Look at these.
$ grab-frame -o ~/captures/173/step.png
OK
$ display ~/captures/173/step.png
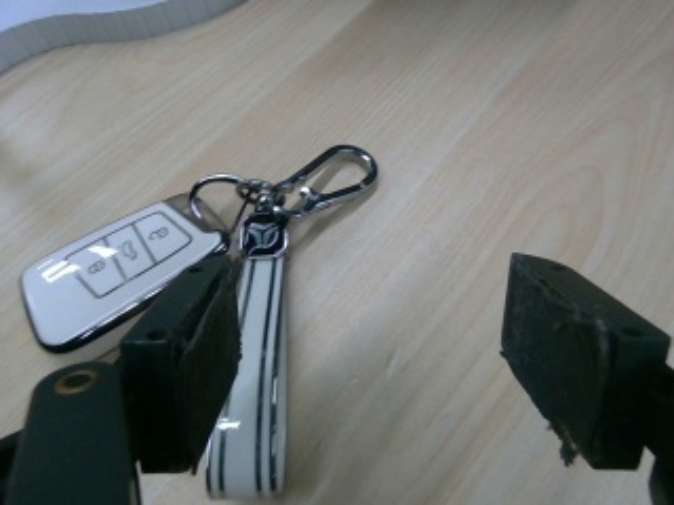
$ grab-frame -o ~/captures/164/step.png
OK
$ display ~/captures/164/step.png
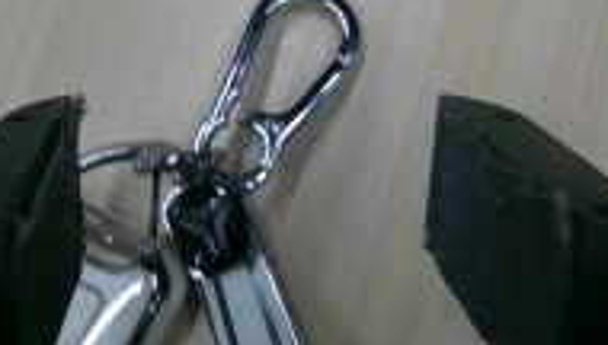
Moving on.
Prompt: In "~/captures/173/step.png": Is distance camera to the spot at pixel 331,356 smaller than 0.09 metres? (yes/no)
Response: no

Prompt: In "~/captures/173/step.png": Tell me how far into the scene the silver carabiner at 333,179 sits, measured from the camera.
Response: 0.172 metres

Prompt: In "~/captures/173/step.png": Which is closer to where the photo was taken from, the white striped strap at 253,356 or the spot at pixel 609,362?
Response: the spot at pixel 609,362

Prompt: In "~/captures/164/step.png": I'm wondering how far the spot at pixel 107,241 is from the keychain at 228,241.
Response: 0.022 metres

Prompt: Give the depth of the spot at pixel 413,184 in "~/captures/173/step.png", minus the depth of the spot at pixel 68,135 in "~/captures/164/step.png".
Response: 0.080 metres

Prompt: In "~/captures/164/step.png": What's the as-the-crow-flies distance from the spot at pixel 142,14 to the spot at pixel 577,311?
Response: 0.104 metres

